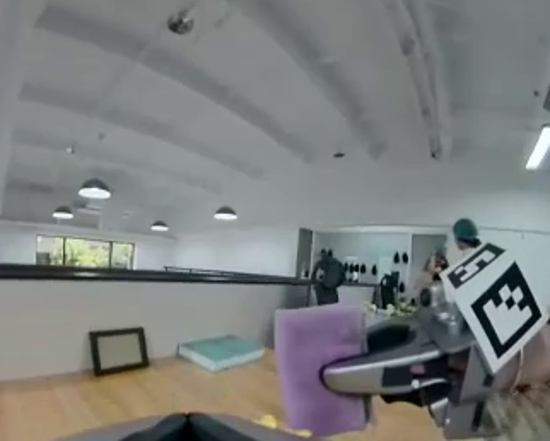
(1) What's nearer the camera in this picture, pixel (178, 320) or pixel (246, 125)? Format: JSON
Solution: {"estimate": "pixel (178, 320)"}
(2) What's the range from the camera to pixel (117, 438) in centimetres? Format: JSON
Solution: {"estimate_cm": 5}
(3) Please give distance of pixel (335, 176) from pixel (246, 125). [centimetres] Format: JSON
Solution: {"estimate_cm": 233}
(4) quick check: pixel (231, 212) or pixel (333, 65) closer to cam? Format: JSON
Solution: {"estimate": "pixel (333, 65)"}
(5) Report the point-to-point distance between pixel (333, 65) and pixel (65, 229). [centimetres] Format: JSON
Solution: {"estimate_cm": 606}
